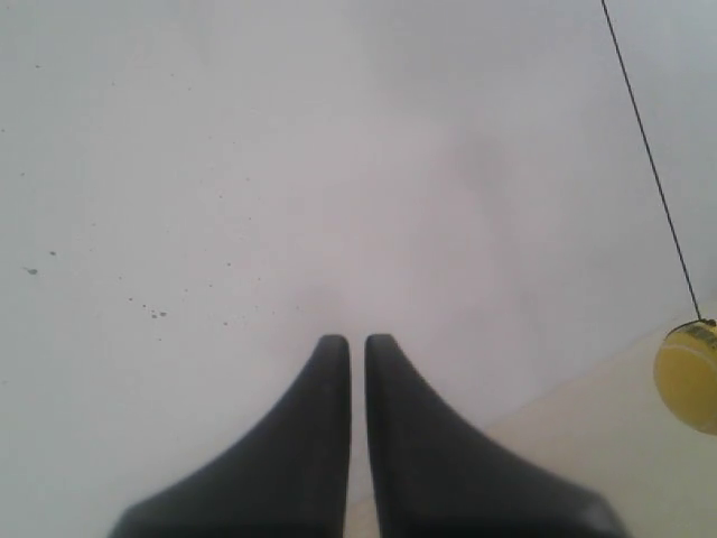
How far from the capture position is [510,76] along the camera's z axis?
0.788 metres

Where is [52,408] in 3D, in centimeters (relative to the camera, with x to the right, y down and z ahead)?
(-32.2, 17.4, 59.0)

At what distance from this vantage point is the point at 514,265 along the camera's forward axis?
0.800 meters

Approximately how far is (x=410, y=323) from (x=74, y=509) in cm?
43.7

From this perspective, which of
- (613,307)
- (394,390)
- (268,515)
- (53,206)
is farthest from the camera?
(613,307)

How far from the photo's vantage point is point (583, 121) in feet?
2.738

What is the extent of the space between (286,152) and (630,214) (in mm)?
564

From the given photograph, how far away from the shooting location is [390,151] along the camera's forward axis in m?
0.720

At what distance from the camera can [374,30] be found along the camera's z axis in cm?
71.8

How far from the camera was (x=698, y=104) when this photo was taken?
3.018ft

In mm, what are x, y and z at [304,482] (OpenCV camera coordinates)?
(-6, 26, 60)

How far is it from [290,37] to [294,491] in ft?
2.256

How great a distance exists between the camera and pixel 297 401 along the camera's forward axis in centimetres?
8.6

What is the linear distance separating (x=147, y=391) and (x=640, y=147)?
0.795 meters

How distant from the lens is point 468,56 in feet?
2.504

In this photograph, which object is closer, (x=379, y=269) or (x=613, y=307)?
(x=379, y=269)

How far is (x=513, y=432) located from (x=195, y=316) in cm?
45.3

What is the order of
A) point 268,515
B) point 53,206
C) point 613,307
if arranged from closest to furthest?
point 268,515 < point 53,206 < point 613,307

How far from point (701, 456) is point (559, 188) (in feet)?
1.294

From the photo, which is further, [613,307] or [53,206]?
[613,307]

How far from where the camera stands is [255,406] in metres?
0.662

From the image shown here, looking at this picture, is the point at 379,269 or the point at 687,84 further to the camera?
the point at 687,84

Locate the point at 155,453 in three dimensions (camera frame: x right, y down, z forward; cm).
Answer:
(-22.5, 23.4, 62.3)
